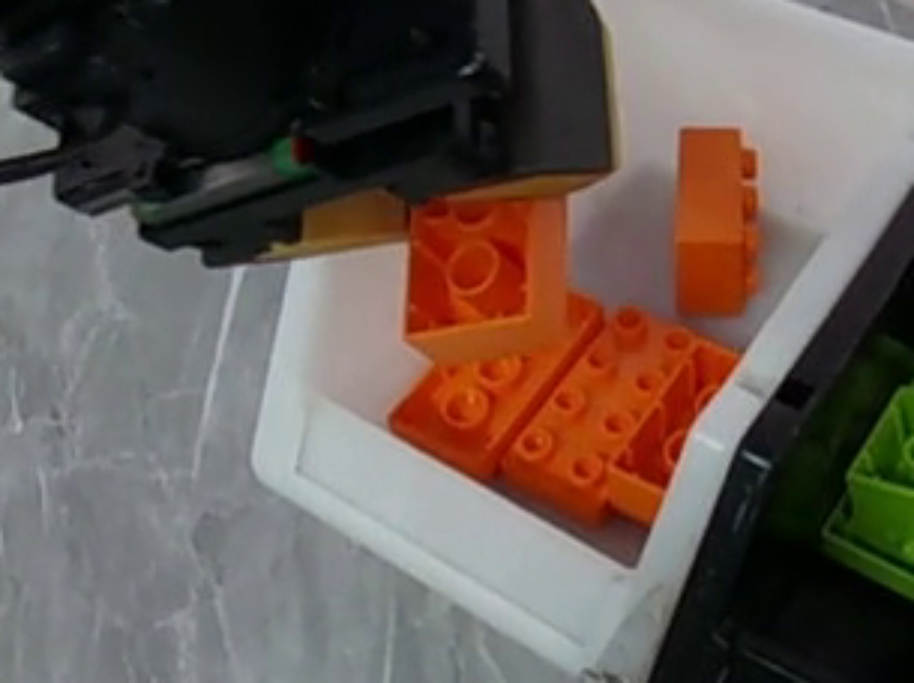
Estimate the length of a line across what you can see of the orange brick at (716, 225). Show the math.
Physical size: about 5.6 cm
Opposite edges: (716, 130), (716, 316)
Size in pixels = 316 - 130 = 186 px
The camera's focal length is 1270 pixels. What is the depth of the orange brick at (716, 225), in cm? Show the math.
Distance from the camera = focal length * physical size / size in pixels = 1270 * 5.6 / 186 = 38.2 cm
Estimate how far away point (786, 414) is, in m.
0.248
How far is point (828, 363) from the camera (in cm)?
25.4
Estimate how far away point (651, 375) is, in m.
0.341
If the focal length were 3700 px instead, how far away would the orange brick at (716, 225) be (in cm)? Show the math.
Distance from the camera = focal length * physical size / size in pixels = 3700 * 5.6 / 186 = 111.4 cm
